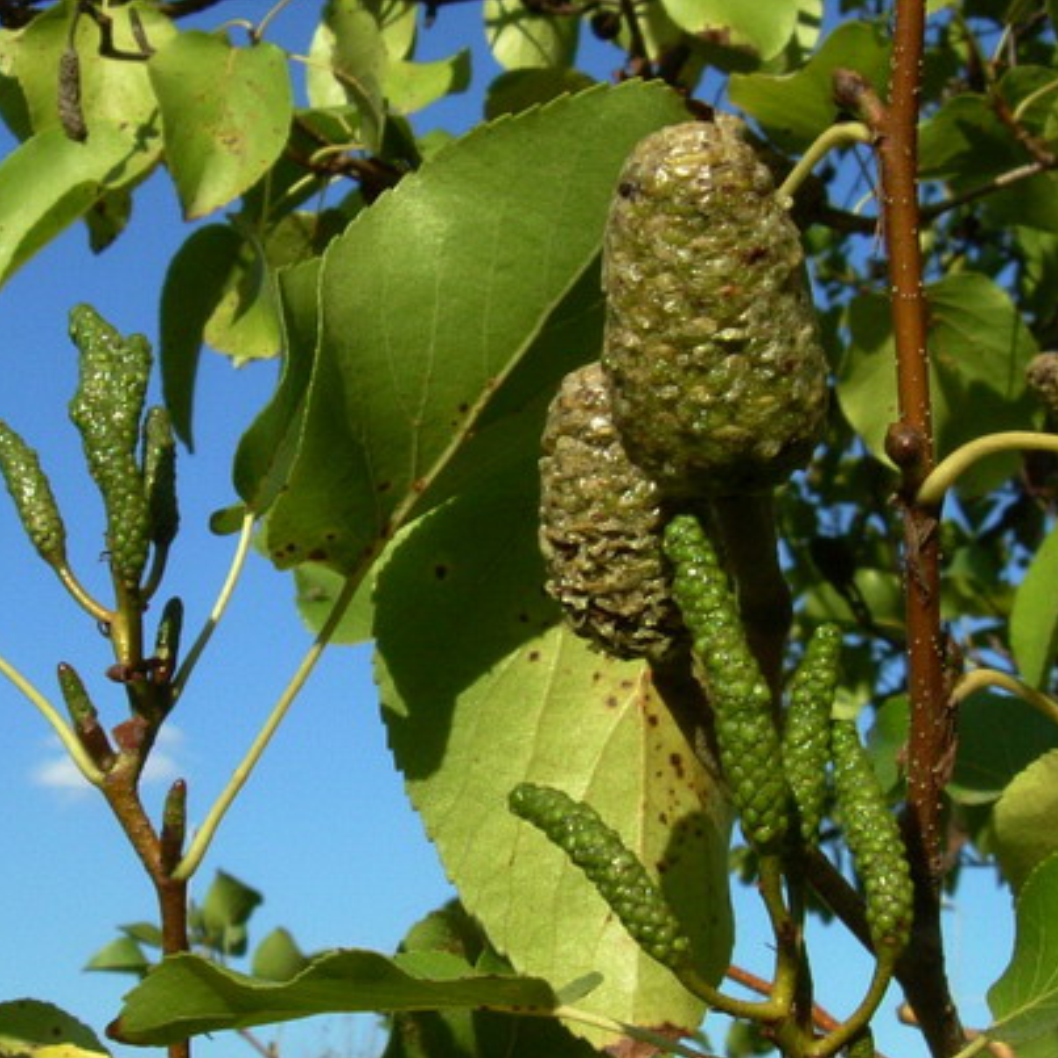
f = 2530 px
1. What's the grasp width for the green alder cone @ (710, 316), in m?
About 0.012 m across.
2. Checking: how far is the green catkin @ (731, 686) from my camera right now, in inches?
It's about 5.5 in away.
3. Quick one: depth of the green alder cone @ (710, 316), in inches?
Approximately 5.5 in.
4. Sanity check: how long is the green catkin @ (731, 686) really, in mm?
About 19 mm, I think.
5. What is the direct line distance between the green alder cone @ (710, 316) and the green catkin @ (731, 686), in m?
Straight line: 0.021 m.
